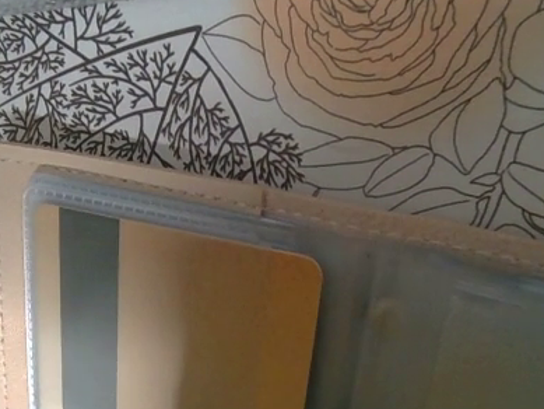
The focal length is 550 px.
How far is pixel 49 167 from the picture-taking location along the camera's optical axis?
0.101 meters

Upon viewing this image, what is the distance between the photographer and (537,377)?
73 millimetres

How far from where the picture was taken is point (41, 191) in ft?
0.323

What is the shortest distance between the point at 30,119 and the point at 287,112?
5.4 cm

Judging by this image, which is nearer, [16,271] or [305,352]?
[305,352]

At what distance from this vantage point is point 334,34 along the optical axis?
0.269 ft

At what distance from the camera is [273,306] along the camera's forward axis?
83 millimetres

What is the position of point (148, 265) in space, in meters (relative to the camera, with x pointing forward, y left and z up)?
(0.090, 0.021, -0.010)

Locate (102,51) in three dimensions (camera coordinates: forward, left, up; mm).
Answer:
(98, 30, 27)

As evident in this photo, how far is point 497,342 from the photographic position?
7.4 cm

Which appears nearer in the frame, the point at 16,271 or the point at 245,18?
the point at 245,18

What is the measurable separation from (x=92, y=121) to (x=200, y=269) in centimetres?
3.7

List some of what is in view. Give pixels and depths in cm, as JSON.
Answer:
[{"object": "card", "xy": [214, 336], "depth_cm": 8.8}]

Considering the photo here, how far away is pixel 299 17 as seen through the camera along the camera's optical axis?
0.083 meters

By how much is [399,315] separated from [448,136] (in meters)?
0.026

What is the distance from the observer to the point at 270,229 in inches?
3.30

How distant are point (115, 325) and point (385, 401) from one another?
0.048 meters

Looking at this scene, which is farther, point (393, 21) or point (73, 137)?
point (73, 137)
